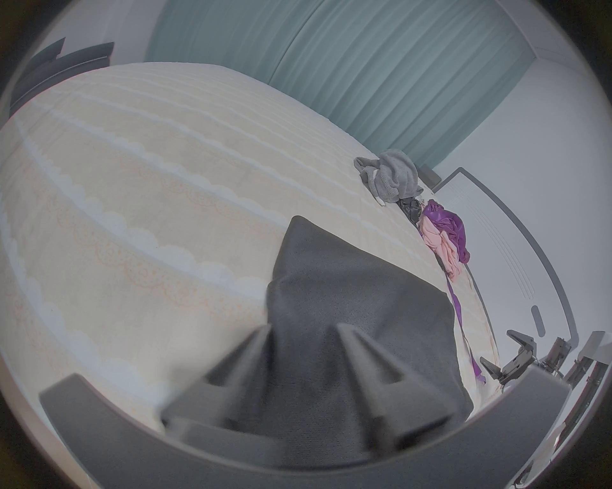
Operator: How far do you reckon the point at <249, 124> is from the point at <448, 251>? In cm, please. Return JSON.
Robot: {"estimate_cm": 62.0}
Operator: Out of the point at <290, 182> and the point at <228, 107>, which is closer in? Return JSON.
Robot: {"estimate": "point at <290, 182>"}
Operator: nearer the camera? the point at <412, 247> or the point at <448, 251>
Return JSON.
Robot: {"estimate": "point at <412, 247>"}
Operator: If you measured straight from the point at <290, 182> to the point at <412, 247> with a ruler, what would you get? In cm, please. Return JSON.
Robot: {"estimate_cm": 30.3}
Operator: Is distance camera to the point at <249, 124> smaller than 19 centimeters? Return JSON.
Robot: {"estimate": false}
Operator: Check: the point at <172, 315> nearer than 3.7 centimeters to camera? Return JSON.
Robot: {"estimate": false}
